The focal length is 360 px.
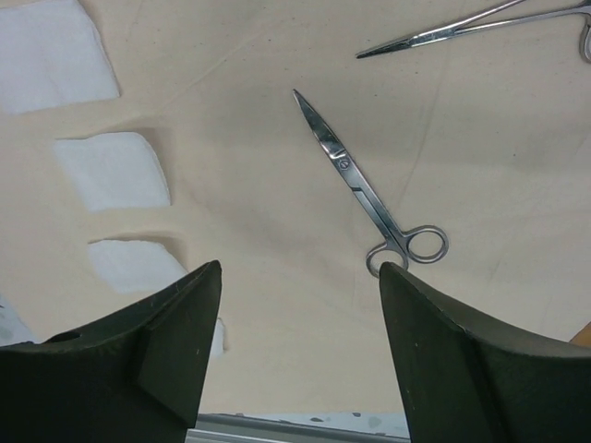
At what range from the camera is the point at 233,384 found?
333 mm

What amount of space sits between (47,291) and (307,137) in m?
0.248

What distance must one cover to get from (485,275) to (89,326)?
0.230m

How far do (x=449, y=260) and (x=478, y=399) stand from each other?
0.179 m

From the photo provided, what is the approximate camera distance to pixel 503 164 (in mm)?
195

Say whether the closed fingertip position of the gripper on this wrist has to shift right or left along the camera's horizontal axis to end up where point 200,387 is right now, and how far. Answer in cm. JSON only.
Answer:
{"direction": "left", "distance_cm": 3.3}

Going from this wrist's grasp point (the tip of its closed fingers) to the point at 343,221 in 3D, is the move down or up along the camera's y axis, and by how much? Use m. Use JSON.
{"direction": "up", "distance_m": 0.022}

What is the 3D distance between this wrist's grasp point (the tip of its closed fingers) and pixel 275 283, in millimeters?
112

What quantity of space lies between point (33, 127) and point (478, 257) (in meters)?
0.280

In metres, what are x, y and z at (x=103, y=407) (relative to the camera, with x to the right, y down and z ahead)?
(-0.035, 0.032, 0.063)

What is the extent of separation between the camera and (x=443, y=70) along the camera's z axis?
17.2 cm

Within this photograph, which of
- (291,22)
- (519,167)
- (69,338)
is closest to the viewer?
(69,338)

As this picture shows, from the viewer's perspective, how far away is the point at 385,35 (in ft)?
0.546

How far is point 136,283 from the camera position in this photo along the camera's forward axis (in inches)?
10.62

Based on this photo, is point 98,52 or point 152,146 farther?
point 152,146

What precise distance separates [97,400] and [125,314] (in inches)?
1.25

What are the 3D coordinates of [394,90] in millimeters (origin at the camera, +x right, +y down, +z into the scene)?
(46, -68, 180)

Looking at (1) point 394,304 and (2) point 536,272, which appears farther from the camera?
(2) point 536,272

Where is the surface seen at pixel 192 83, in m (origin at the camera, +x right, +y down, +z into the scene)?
(-0.057, -0.074, 0.186)

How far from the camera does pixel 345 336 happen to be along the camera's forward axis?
0.282 meters

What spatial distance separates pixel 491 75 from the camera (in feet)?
0.563

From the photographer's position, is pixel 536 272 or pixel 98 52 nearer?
pixel 98 52

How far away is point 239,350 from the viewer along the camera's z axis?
30.4 cm

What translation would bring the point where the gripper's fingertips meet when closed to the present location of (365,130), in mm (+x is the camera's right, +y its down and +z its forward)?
(34, -69, 43)

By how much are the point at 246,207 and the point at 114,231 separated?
0.096 m

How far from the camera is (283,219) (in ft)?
0.746

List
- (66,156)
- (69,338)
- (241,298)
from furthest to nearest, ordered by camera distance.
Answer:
(241,298)
(66,156)
(69,338)
